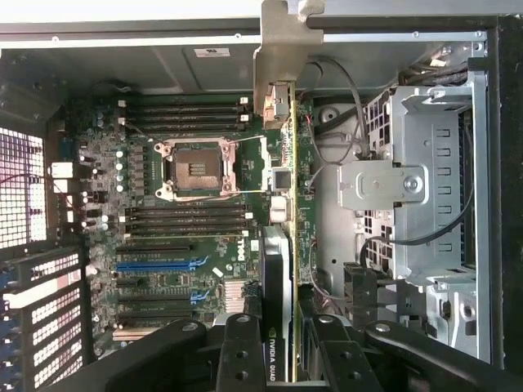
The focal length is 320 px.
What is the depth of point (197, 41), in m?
0.246
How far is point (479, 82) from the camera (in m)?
0.259
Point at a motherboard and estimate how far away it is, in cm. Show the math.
Position in the image: (184, 180)
Edges: (81, 228), (313, 207)
Size in pixels = sqrt((313 - 81)^2 + (228 - 207)^2) = 233 px
True size ≈ 28.6 cm
Distance = focal length * true size / size in pixels = 320 * 28.6 / 233 = 39.3 cm
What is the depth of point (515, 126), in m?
0.254
